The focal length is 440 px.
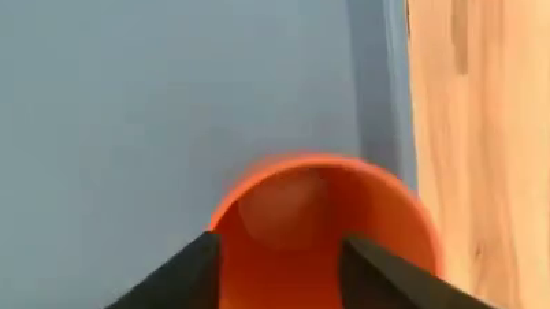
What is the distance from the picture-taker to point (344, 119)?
0.796ft

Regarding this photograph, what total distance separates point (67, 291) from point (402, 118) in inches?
8.23

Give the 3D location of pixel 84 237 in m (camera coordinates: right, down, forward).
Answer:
(-0.104, 0.045, 0.231)

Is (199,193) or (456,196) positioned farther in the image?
(456,196)

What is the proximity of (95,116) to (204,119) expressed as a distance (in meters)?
0.057

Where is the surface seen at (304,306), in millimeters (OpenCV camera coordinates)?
(11, 61, 176)

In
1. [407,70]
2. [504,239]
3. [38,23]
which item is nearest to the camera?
[38,23]

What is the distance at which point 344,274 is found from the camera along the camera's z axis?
3.95 inches

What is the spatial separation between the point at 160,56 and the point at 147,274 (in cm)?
11.8

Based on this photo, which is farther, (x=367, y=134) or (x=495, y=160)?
(x=495, y=160)

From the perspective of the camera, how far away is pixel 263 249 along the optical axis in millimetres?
221

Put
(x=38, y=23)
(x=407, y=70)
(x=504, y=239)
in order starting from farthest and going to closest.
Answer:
1. (x=504, y=239)
2. (x=407, y=70)
3. (x=38, y=23)

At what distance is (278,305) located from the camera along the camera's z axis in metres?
0.175

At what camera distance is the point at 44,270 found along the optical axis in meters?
0.230

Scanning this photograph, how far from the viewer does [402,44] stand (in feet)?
0.812

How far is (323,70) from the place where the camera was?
0.781 feet

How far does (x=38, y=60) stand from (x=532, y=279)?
12.11 inches

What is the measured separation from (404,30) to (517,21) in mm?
63

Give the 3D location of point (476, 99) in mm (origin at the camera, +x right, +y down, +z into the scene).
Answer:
(111, -30, 258)

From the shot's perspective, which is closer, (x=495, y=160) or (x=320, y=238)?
(x=320, y=238)

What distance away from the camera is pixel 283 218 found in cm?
22.6

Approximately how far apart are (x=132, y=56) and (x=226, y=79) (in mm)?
49

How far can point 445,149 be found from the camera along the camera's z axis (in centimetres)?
26.0
